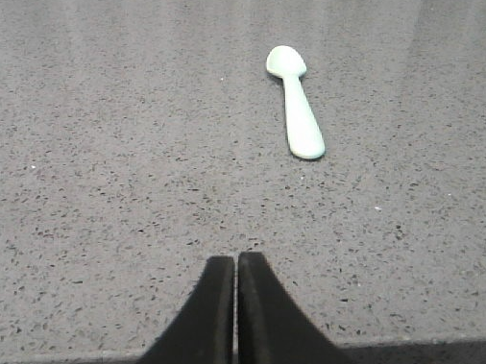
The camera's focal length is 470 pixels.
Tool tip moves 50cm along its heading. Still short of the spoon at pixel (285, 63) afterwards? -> No
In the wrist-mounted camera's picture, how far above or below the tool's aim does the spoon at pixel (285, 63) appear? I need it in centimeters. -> 0.7 up
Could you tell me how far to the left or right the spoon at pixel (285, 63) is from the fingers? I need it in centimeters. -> 4.8 to the right
